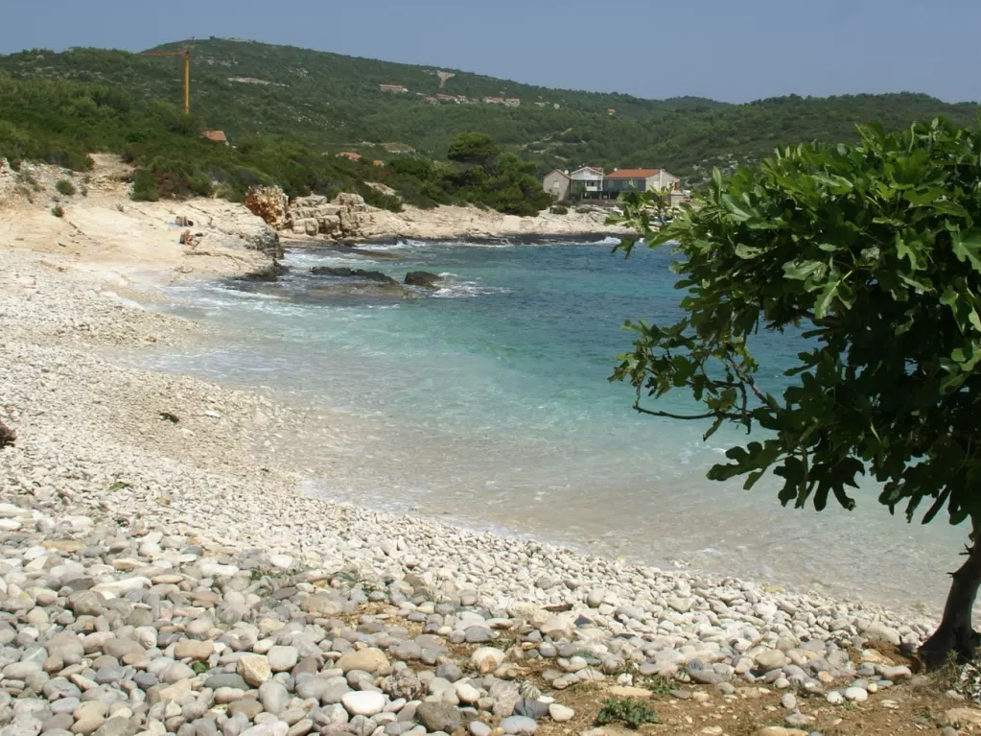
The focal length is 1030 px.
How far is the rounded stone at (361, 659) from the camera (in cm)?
520.7
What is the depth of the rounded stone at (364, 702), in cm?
477.7
